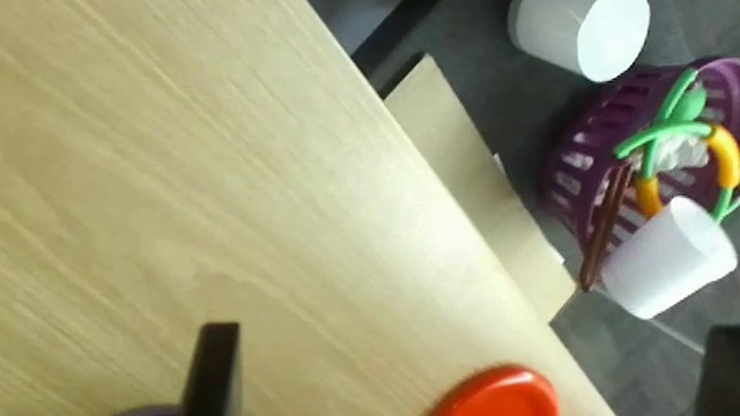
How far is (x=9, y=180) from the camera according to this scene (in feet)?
1.186

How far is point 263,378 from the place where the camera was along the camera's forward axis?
483mm

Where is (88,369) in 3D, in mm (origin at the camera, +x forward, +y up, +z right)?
(417, -81, -142)

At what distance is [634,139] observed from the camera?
2.329 feet

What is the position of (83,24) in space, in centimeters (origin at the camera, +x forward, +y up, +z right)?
(35.6, 7.7, -12.1)

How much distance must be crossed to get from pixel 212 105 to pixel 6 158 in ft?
0.317

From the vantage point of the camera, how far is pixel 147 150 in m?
0.392

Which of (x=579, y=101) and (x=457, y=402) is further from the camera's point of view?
(x=579, y=101)

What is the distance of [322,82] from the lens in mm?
433

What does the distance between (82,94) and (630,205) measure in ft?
1.794

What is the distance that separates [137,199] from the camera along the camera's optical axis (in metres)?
0.398

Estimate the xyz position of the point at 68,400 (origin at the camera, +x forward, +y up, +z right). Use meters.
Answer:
(0.417, -0.098, -0.153)

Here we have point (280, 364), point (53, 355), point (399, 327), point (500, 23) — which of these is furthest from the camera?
point (500, 23)

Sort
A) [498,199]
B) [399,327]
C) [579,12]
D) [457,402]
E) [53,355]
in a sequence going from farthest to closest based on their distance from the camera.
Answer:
[498,199] → [579,12] → [457,402] → [399,327] → [53,355]

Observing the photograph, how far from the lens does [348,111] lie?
0.449m

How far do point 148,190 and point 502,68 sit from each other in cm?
41.8

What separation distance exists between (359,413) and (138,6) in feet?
0.969

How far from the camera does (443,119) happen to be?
28.22 inches

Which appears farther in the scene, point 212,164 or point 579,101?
point 579,101

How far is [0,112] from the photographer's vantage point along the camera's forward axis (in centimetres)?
34.9

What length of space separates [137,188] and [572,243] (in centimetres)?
56.1

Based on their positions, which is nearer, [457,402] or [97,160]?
[97,160]

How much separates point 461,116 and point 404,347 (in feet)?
0.835
